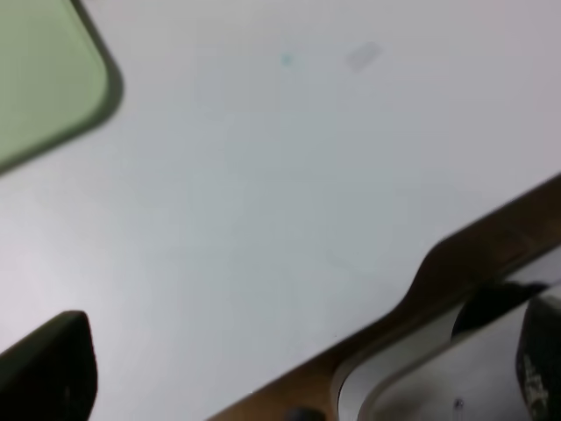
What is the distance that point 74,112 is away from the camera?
0.351 meters

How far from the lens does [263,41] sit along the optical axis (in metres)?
0.372

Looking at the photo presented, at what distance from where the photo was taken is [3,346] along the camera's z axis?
330mm

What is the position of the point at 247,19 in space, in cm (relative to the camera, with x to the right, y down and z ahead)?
(-2.6, -13.6, 37.5)

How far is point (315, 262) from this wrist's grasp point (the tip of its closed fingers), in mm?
221

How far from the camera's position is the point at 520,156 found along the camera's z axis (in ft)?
1.180

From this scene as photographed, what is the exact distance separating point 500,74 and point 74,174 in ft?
0.971

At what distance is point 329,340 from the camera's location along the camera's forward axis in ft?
1.096

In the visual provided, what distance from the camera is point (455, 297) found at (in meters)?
0.349

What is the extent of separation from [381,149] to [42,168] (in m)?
0.224

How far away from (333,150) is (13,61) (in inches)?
8.77

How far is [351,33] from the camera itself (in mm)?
375

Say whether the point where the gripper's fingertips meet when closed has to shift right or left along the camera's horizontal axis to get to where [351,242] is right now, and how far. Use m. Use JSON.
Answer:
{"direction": "right", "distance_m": 0.041}

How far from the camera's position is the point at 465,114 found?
14.37 inches

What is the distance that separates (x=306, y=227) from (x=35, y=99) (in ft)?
0.649

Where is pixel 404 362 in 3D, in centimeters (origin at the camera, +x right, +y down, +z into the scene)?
(7.6, 9.5, 33.9)

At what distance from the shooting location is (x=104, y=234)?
34.4 centimetres

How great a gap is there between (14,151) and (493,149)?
315mm

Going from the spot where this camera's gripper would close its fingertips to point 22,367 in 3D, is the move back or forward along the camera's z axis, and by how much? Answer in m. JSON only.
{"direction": "back", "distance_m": 0.027}

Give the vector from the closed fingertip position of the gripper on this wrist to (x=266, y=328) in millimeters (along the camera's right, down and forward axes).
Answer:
(-15, 42, 212)

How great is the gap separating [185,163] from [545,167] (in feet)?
0.788

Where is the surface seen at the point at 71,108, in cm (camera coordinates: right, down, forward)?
(-14.0, -6.9, 35.3)
